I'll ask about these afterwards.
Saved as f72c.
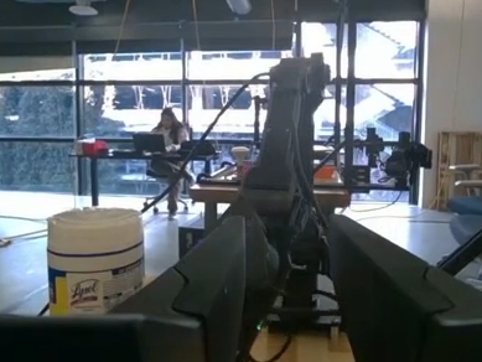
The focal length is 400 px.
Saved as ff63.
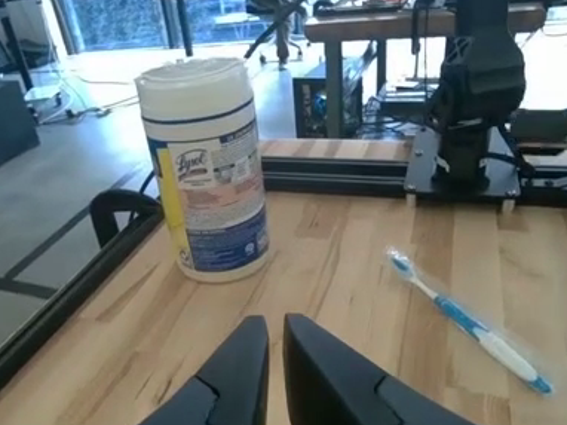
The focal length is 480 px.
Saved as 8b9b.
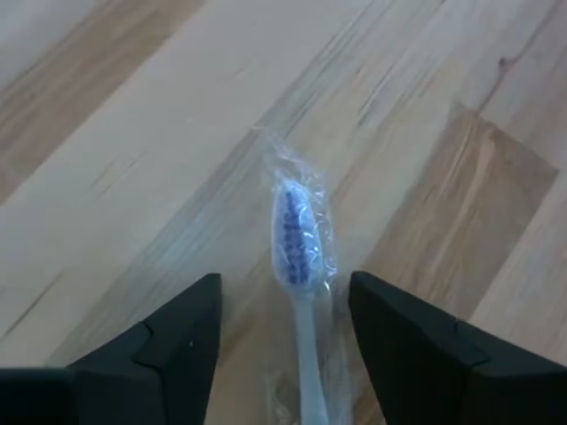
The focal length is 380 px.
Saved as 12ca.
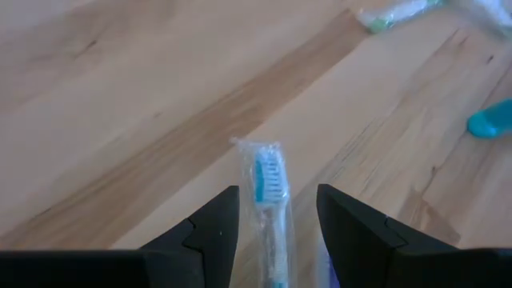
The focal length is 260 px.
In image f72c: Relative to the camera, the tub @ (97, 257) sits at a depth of 17 inches.
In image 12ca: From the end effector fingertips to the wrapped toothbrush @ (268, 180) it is 1 inch.
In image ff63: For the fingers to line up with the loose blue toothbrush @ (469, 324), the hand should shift 7 inches to the right.
